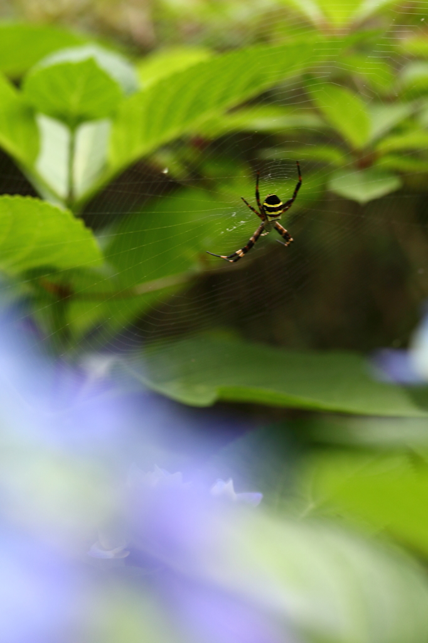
**How far back from the spot at pixel x=118, y=544 is the broad green leaf at x=201, y=97 along the optical axis?
(A) 7.1 cm
(B) 10.7 cm
(C) 16.0 cm**
(B)

**How far back from the spot at pixel x=122, y=149 is the spot at pixel x=348, y=222 along the optical axis?
(A) 2.2 cm
(B) 14.6 cm
(C) 4.2 cm
(D) 7.8 cm**
(B)

**distance from camera to the spot at pixel x=199, y=145?
(A) 84.0 cm
(B) 53.8 cm
(C) 34.4 cm
(D) 22.0 cm**
(B)

**Calculate the distance from the spot at pixel x=122, y=149 to the broad green leaf at x=201, y=97.
(A) 1.6 cm
(B) 9.1 cm
(C) 2.9 cm
(D) 5.1 cm**
(D)

